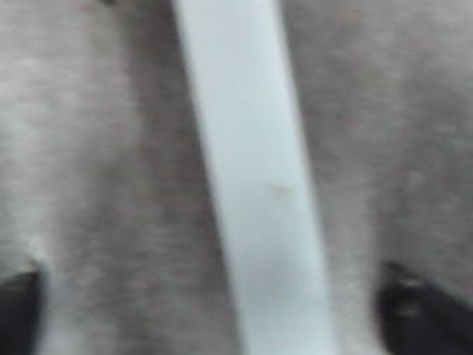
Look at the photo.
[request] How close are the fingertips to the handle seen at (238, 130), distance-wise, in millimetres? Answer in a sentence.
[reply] The handle seen at (238, 130) is located 39 millimetres from the end effector's fingertips.
